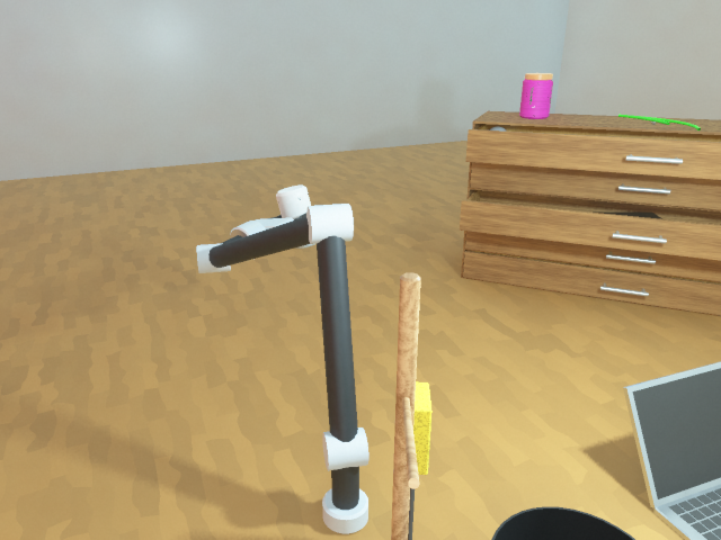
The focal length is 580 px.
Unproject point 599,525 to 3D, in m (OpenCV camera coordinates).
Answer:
(0.306, 0.329, 0.756)

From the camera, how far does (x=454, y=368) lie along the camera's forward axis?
1.30 meters

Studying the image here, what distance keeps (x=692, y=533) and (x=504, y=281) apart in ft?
3.02

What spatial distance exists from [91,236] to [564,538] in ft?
6.24

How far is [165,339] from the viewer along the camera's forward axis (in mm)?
1403

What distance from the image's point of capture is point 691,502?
36.30 inches

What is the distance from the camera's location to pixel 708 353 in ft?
4.49

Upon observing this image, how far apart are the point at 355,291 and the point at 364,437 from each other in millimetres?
858

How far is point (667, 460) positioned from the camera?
93.3cm

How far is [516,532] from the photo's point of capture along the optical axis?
76.8 cm

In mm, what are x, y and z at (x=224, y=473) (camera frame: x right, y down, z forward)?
(-233, 348, 978)

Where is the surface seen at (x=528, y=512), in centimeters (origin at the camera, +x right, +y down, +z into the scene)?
(21.9, 31.7, 76.4)

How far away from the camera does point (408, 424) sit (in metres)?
0.43

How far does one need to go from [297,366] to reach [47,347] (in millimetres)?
618

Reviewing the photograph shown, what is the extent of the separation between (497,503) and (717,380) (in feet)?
1.40

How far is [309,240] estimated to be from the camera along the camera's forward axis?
828 millimetres

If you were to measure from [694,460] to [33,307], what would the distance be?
157.6 cm

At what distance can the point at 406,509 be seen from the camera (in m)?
0.54
